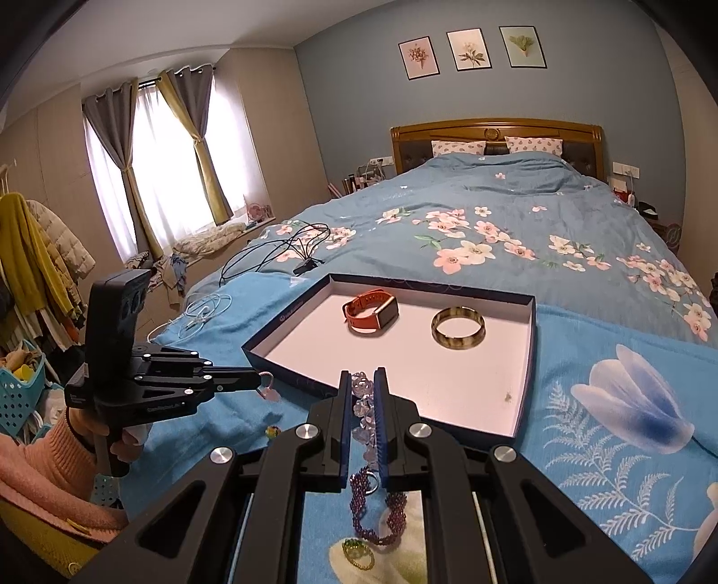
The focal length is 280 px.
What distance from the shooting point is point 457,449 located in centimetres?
7.0

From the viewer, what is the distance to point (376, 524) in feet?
0.491

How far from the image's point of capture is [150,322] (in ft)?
5.458

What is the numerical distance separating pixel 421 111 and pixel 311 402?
2.480 metres

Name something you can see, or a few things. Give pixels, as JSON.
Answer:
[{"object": "crystal beads", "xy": [365, 404]}]

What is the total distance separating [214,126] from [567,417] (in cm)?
305.6

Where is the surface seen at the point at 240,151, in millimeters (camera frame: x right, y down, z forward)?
(-1179, -1569, 2189)

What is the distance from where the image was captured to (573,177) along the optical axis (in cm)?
115.5

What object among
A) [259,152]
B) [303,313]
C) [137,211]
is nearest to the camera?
[303,313]

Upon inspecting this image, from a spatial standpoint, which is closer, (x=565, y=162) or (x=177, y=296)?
(x=565, y=162)

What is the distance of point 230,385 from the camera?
0.209 m

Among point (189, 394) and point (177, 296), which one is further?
point (177, 296)

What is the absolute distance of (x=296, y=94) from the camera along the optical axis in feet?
7.224

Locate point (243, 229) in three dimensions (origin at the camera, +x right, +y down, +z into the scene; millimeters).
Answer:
(-1050, -732, 2253)

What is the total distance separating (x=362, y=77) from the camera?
1.901 meters

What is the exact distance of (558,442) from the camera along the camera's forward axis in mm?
159

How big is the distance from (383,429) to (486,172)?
1.785m

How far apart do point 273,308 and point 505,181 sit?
1.459 meters
